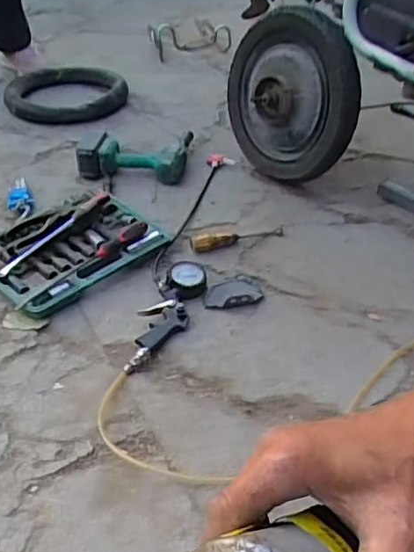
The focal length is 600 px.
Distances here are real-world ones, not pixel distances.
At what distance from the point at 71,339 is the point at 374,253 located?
59.7 centimetres

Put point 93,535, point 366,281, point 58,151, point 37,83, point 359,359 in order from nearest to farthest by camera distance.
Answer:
point 93,535, point 359,359, point 366,281, point 58,151, point 37,83

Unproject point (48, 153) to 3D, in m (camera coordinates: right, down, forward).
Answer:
(-0.390, -0.302, 1.525)

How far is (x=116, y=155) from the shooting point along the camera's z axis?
4.601 ft

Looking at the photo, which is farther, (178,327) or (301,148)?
(301,148)

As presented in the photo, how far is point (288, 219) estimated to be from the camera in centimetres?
128.6

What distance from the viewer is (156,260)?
1177 millimetres

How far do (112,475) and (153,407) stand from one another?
0.126 m

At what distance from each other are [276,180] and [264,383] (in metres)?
0.588

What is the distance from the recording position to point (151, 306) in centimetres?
106.5

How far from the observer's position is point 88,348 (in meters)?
1.009

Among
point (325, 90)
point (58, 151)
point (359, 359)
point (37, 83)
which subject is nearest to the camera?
point (359, 359)

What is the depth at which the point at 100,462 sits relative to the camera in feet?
2.732

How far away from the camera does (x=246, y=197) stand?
136.2 centimetres

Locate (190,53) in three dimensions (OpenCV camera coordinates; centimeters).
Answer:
(-5.6, -75.5, 209.0)

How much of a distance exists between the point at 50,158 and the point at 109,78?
1.534 feet

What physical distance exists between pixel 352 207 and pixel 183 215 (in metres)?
0.366

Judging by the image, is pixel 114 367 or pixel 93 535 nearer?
pixel 93 535

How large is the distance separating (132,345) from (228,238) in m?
0.337

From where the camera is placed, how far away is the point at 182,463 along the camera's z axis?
2.709 ft

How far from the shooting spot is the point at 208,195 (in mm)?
1369

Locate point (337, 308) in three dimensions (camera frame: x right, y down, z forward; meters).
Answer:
(0.231, 0.058, 1.062)

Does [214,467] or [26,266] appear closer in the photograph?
[214,467]
